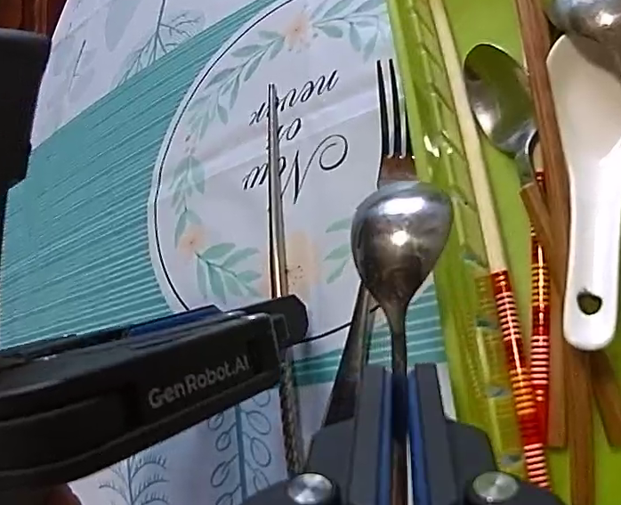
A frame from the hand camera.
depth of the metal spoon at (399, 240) 12.2 centimetres.
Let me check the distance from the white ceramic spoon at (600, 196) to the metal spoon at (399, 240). 7.1 centimetres.
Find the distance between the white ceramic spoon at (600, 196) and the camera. 14.6 centimetres.
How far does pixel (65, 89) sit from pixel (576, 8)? 43.3 centimetres.
